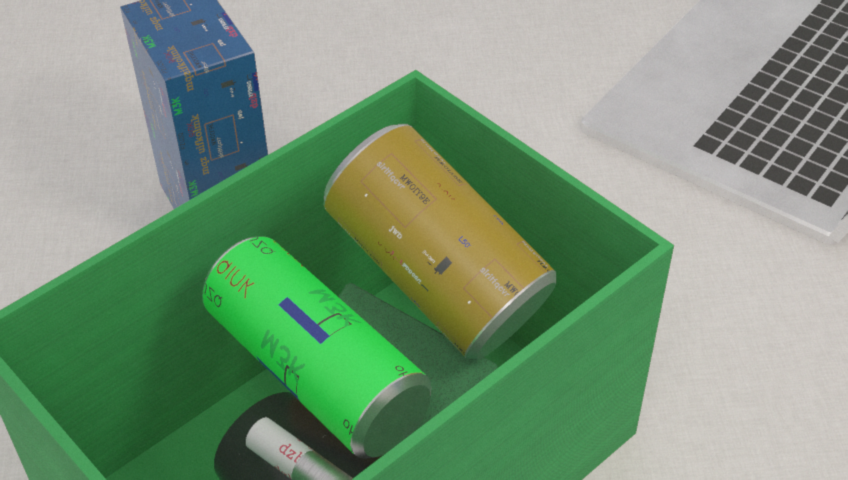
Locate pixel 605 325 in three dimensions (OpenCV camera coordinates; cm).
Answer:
(9.4, 4.4, 62.9)

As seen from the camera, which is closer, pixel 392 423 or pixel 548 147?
pixel 392 423

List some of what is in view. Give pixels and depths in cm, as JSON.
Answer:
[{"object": "box", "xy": [195, 93], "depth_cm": 76.3}]

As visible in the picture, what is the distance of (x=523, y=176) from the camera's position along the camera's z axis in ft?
2.29

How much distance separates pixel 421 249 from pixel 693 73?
0.44 metres

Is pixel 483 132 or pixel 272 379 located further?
pixel 272 379

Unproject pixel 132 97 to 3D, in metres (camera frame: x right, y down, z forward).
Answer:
(-0.236, -0.115, 0.987)

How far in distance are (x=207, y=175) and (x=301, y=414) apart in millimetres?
212

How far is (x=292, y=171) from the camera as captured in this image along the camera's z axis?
27.57 inches

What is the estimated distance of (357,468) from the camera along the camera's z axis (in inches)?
25.09

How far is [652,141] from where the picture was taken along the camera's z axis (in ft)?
3.04

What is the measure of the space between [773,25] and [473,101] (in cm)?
26.7

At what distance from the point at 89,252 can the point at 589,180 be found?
36.9 centimetres

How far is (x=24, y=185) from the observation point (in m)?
0.92

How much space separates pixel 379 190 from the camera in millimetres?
639

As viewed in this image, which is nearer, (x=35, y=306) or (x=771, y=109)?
(x=35, y=306)

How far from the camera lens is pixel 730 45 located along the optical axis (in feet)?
3.31

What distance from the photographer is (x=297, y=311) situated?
625 mm
